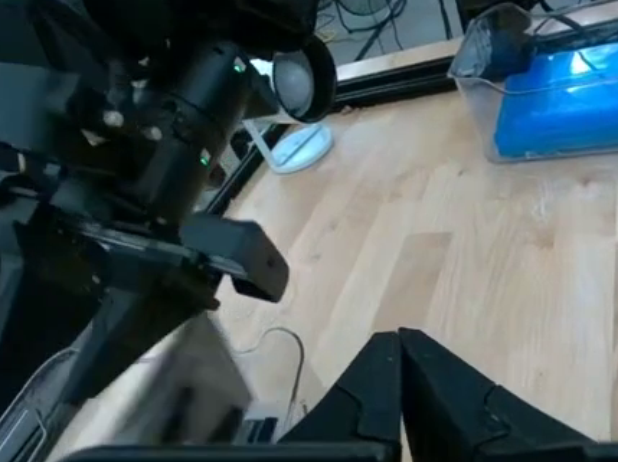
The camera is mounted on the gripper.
To center on the blue case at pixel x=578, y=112, the arm must translate right.
The camera's distance to the blue case comes out to 45.2 centimeters.
From the hand camera's perspective, the blue case is offset from the gripper centerline by 3.6 centimeters up.
